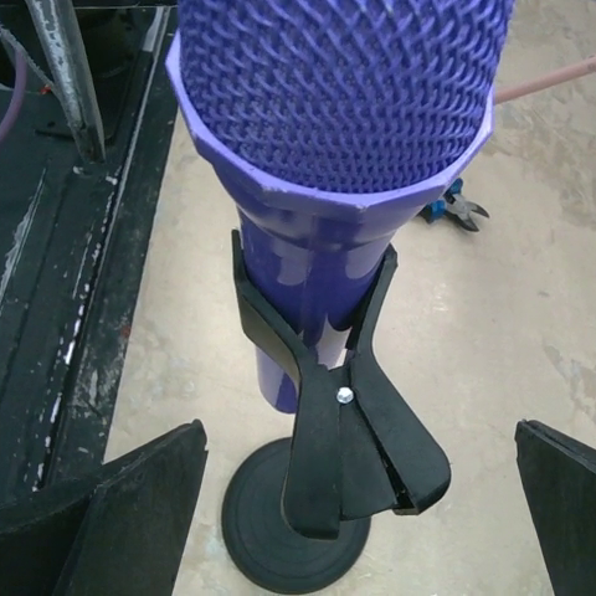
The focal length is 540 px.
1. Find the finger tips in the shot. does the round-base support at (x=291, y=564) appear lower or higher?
lower
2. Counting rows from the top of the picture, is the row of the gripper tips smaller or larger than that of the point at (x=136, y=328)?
larger
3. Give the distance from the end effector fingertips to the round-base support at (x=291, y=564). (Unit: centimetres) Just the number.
28
